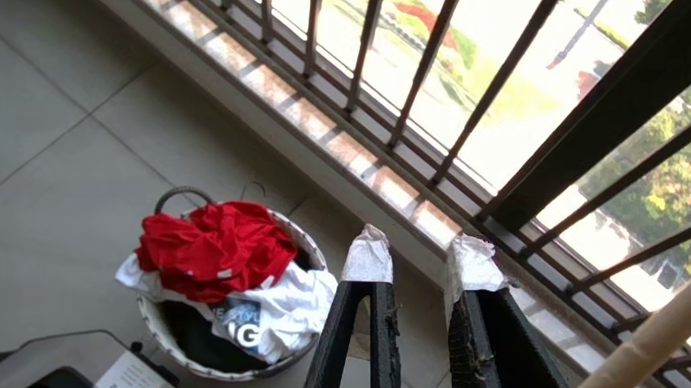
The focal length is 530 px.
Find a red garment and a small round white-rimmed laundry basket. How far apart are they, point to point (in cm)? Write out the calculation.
Red garment: at (217, 252), depth ≈ 96.1 cm
Small round white-rimmed laundry basket: at (152, 313), depth ≈ 103.2 cm
Difference in the image plane ≈ 19.0 cm
Depth difference = 103.2 - 96.1 = 7.1 cm
Distance = √(difference in the image plane² + depth difference²) = √(19.0² + 7.1²) = 20.3 cm
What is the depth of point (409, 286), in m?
1.425
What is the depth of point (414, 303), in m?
1.423
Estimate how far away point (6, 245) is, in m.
1.349
